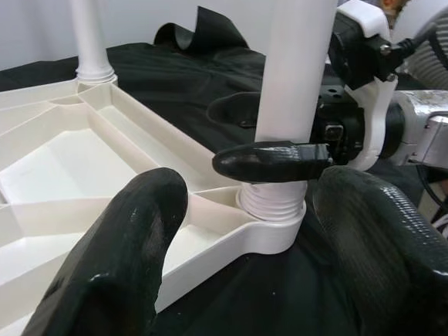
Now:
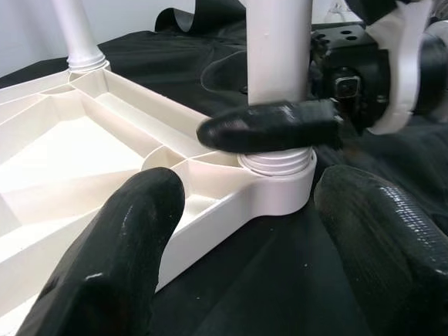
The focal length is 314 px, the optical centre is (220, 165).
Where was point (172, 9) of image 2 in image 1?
[173, 25]
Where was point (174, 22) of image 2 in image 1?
[173, 38]
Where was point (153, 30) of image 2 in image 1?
[151, 43]
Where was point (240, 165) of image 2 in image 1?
[238, 207]
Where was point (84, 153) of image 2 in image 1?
[87, 168]
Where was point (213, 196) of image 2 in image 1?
[210, 232]
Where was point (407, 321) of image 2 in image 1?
on the gripper
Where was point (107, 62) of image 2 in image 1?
[115, 77]
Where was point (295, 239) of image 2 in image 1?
[278, 275]
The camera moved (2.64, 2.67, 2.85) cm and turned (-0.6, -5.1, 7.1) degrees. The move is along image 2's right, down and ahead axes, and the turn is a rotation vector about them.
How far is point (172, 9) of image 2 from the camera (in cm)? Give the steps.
In image 1: (173, 25)
Lens distortion: small
Without the rotation = (173, 25) rotated by (0.6, 5.1, -7.1) degrees = (184, 28)
Parallax in y = 28 - 9 = 19 px
Pixels from centre = 28 - 165 = -137 px
Depth = (focal length · move down - pixels from centre · move ahead) / parallax = (314 · 2.67 - (-137) · 2.85) / 19 = (838.38 - (-390.45)) / 19 = 1228.83 / 19 = 64.7 cm
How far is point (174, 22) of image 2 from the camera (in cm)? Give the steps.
In image 1: (173, 38)
Lens distortion: small
Without the rotation = (173, 38) rotated by (0.6, 5.1, -7.1) degrees = (186, 41)
Parallax in y = 41 - 22 = 19 px
Pixels from centre = 41 - 165 = -124 px
Depth = (focal length · move down - pixels from centre · move ahead) / parallax = (314 · 2.67 - (-124) · 2.85) / 19 = (838.38 - (-353.4)) / 19 = 1191.78 / 19 = 62.7 cm
